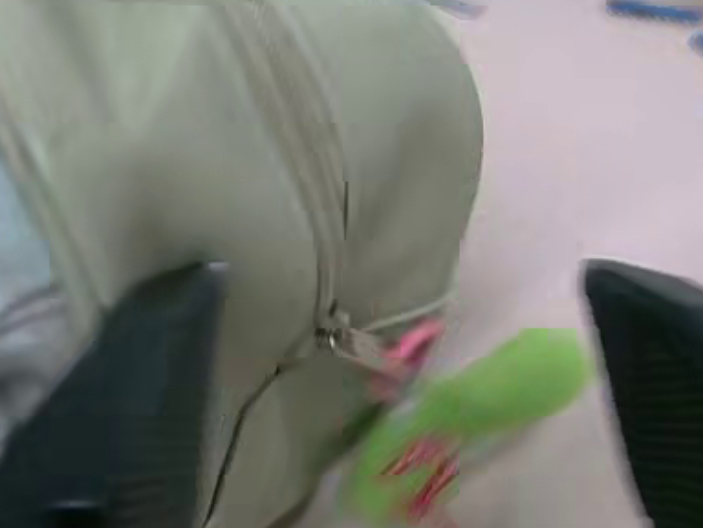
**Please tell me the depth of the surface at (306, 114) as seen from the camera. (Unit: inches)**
4.6

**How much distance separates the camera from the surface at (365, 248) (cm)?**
13.5

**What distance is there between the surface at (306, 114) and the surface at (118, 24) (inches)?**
1.3

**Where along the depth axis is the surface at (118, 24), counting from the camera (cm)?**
10.5

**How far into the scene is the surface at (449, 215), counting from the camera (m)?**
0.158

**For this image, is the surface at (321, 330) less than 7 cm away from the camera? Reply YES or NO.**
NO.

